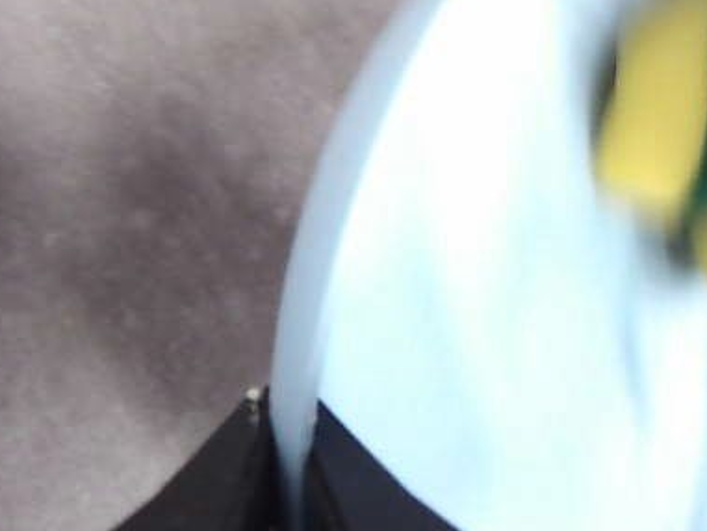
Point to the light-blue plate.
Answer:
(511, 361)

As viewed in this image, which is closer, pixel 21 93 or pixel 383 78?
pixel 383 78

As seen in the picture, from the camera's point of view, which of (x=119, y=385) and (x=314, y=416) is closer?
(x=314, y=416)

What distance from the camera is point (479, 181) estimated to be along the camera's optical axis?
0.17 m

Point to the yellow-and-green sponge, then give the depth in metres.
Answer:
(687, 110), 0.192 metres

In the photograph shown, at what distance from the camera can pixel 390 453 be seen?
151 mm

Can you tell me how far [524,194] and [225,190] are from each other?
149 millimetres

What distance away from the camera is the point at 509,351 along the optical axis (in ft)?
0.58

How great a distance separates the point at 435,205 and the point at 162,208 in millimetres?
154

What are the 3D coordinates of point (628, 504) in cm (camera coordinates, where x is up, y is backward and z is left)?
(-5.6, -20.7, -6.4)

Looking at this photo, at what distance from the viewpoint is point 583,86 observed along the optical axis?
0.19 meters

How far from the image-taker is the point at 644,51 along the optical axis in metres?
0.19

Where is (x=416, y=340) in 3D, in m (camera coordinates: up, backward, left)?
(-0.014, -0.156, -0.011)

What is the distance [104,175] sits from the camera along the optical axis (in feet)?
0.93

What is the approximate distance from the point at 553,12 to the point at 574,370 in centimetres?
7.7

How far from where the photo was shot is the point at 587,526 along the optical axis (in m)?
0.20

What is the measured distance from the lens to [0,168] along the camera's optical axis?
269 millimetres

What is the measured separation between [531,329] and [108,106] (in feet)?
0.59

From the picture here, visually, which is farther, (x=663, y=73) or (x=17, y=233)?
(x=17, y=233)
